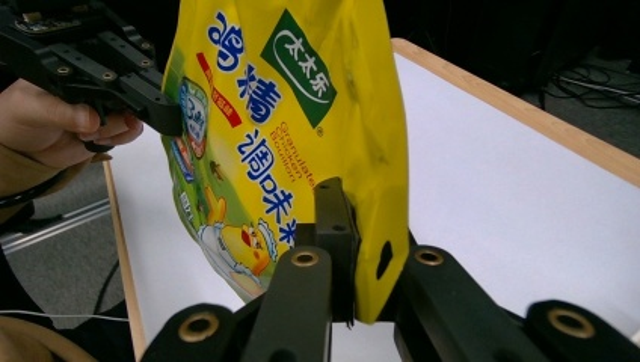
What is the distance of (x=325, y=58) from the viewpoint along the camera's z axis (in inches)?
3.62

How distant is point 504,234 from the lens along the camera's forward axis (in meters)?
0.330

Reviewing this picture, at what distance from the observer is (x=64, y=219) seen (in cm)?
126.0

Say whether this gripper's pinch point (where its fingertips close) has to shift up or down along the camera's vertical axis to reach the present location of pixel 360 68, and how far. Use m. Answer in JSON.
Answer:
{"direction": "up", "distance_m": 0.031}

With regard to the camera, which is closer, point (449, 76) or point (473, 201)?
point (473, 201)

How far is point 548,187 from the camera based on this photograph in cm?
36.5

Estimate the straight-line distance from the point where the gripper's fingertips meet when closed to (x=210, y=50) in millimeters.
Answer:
87

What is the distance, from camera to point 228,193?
0.165 metres

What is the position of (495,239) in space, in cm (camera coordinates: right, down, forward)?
(17.7, 5.8, 32.7)

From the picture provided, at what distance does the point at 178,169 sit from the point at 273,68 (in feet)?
0.424

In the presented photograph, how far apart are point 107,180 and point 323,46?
17.44 inches

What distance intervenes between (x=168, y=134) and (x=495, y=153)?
1.237 ft

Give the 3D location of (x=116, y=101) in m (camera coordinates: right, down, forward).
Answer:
(-0.121, -0.048, 0.196)

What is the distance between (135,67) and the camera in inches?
8.10

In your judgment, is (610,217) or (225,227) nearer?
(225,227)

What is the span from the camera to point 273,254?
15.3 cm

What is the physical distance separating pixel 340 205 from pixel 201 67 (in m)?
0.108

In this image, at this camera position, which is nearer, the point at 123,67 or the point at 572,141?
the point at 123,67

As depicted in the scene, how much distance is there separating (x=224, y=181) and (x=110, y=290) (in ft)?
3.761

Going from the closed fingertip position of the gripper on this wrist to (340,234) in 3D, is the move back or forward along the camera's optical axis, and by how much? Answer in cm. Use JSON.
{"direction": "back", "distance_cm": 3.5}

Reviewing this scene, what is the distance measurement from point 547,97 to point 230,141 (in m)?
1.890

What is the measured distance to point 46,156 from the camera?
249mm

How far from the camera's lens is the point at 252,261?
0.548 feet

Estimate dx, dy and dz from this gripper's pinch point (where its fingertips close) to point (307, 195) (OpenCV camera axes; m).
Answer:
(-0.013, -0.001, 0.009)

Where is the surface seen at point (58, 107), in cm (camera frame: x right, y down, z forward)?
(-16.6, -4.6, 20.6)

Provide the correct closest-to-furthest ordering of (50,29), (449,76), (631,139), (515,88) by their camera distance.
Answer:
(50,29)
(449,76)
(631,139)
(515,88)

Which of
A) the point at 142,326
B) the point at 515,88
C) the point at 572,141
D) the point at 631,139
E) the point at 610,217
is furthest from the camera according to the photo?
the point at 515,88
